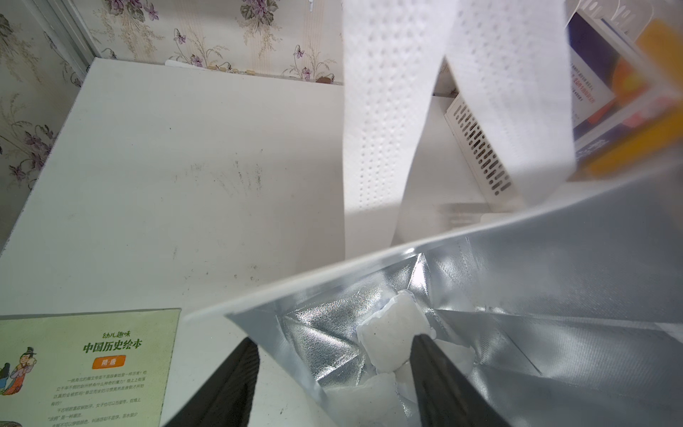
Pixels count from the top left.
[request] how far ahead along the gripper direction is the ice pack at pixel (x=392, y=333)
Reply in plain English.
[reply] I'd say 5.9 in.
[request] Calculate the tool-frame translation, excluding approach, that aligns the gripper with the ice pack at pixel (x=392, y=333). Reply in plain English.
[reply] It's 2.8 in right and 7.5 in down.
